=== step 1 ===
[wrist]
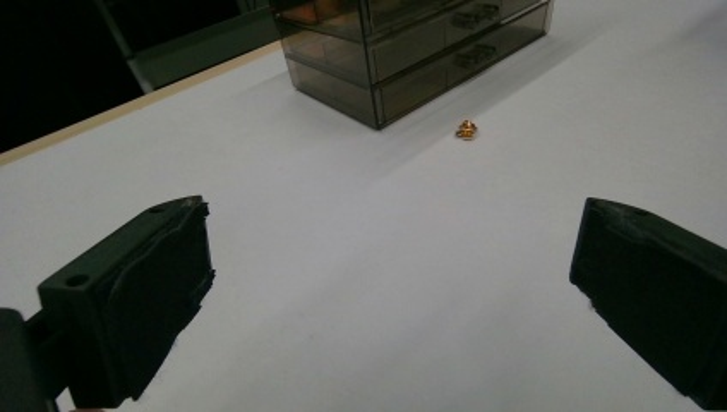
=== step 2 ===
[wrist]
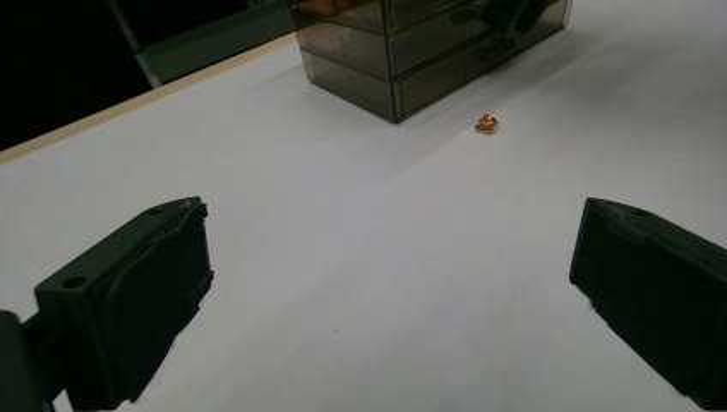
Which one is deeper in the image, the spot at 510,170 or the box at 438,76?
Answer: The box at 438,76.
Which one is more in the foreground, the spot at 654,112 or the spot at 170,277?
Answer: The spot at 170,277.
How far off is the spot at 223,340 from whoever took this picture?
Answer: 17.6 cm.
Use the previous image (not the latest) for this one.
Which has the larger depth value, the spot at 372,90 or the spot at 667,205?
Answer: The spot at 372,90.
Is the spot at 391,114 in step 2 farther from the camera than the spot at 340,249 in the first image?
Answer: Yes.
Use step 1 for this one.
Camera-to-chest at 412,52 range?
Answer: 28.0 cm.
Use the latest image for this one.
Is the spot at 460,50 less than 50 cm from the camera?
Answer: Yes.
